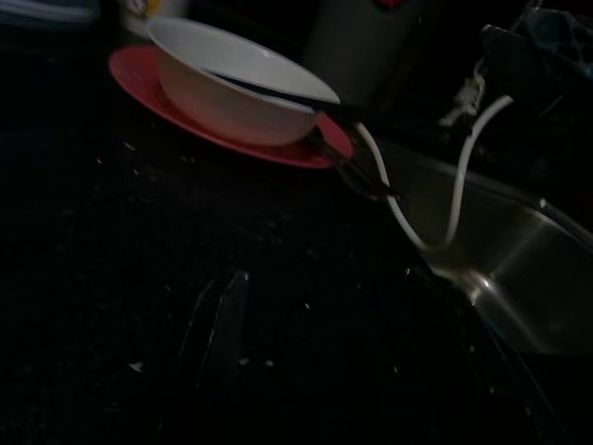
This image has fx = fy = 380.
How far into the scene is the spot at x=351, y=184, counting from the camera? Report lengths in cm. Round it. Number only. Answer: 29
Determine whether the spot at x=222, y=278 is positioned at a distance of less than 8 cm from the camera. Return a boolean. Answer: False
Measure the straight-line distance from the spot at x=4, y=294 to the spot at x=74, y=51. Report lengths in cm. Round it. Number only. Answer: 27
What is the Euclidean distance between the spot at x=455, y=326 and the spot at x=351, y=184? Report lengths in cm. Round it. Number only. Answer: 22
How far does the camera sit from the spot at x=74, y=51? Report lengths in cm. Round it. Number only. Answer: 32
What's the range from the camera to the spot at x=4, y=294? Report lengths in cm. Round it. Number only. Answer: 13
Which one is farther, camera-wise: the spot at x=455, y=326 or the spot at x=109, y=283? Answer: spot at x=109, y=283
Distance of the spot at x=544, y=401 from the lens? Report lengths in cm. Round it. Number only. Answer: 7
